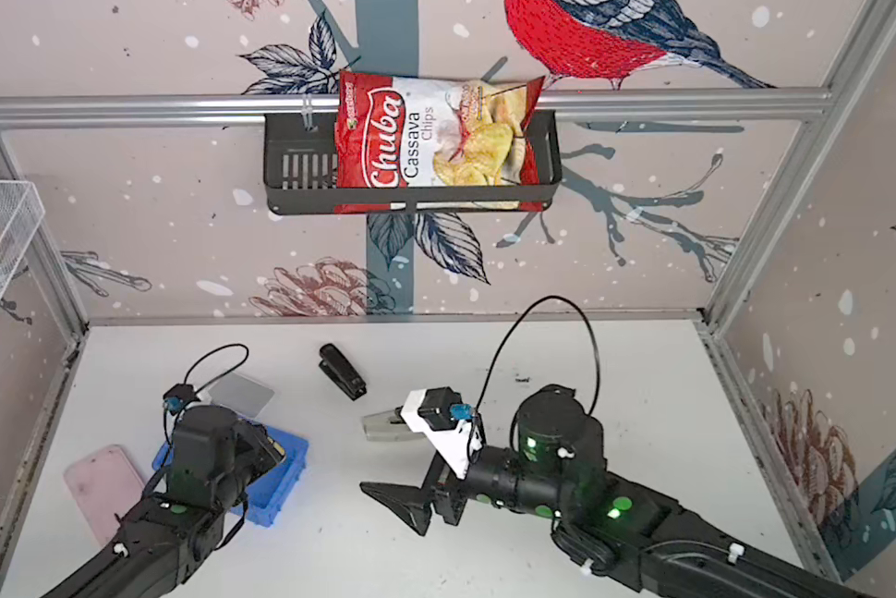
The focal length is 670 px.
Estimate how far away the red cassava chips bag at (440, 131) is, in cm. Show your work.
Actual size: about 13.4 cm
Edge pixels: (438, 185), (441, 77)
Size in the image = sqrt((441 - 438)^2 + (185 - 77)^2) = 108 px
Distance = focal length * actual size / size in the image = 670 * 13.4 / 108 = 83.1 cm
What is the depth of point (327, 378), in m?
1.142
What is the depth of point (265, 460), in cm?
79.7
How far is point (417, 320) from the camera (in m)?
1.272
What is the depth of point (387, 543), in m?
0.953
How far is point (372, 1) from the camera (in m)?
0.876
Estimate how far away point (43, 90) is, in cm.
93.6
